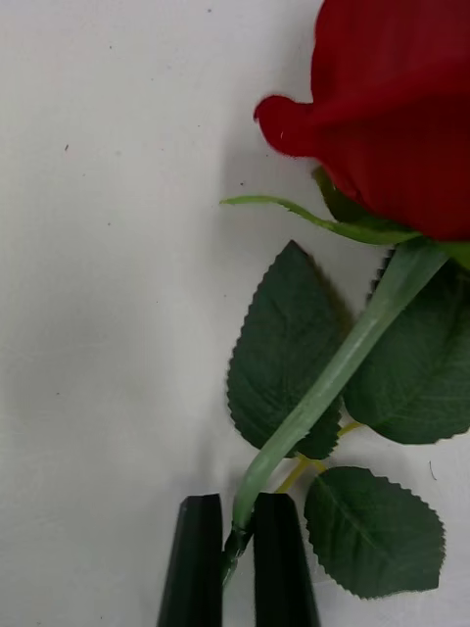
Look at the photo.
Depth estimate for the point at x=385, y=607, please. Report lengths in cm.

11.8 cm

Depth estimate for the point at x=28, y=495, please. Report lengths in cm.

11.5 cm

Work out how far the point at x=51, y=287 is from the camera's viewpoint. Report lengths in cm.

10.5 cm

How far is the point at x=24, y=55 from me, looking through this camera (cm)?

9.6 cm

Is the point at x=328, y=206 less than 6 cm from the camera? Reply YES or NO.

NO

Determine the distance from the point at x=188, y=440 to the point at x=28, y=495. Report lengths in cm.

5.2 cm

